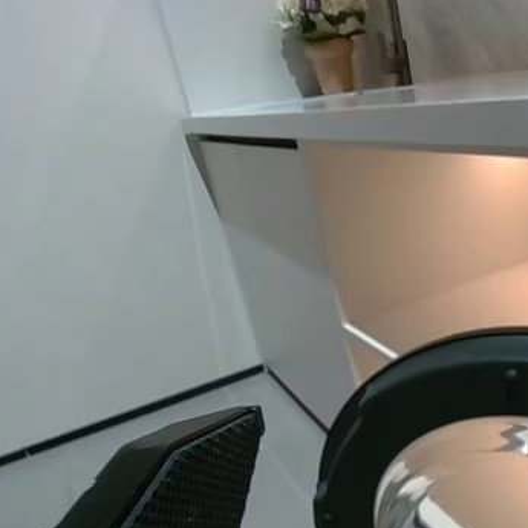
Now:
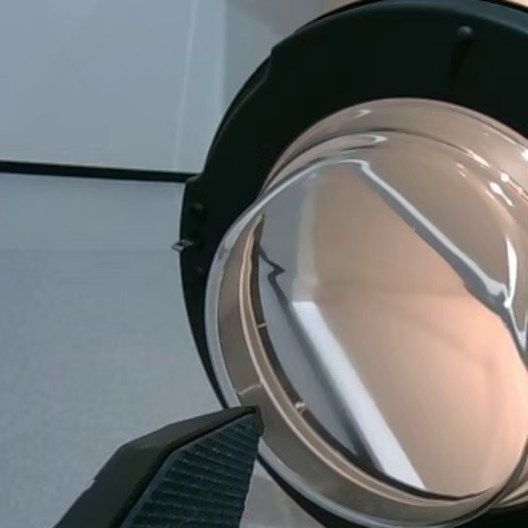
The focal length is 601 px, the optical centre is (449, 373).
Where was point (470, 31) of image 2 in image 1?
[515, 372]
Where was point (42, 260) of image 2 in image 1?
hidden
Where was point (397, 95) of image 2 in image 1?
[470, 418]
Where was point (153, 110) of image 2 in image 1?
[191, 334]
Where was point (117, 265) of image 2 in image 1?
hidden
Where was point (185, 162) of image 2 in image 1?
[229, 365]
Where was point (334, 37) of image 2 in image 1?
[407, 390]
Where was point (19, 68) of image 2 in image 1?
[77, 346]
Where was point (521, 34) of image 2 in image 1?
out of view
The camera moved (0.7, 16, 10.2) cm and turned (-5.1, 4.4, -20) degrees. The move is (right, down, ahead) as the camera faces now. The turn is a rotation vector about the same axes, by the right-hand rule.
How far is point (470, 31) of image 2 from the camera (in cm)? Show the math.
Match in image 1: (515, 372)
Lens distortion: too large to triangulate
Depth: about 32.4 cm
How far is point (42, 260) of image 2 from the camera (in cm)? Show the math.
Match in image 1: hidden, so can't triangulate
Depth: about 121.1 cm
